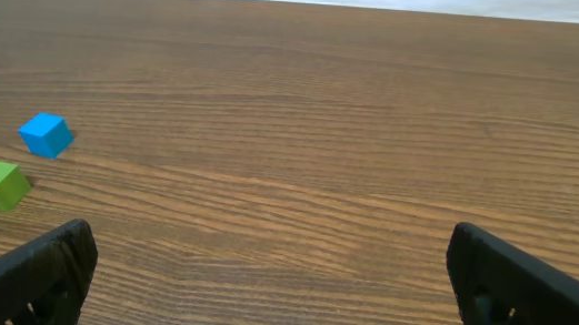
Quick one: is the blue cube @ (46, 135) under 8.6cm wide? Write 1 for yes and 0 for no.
1

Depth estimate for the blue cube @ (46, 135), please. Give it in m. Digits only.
0.303

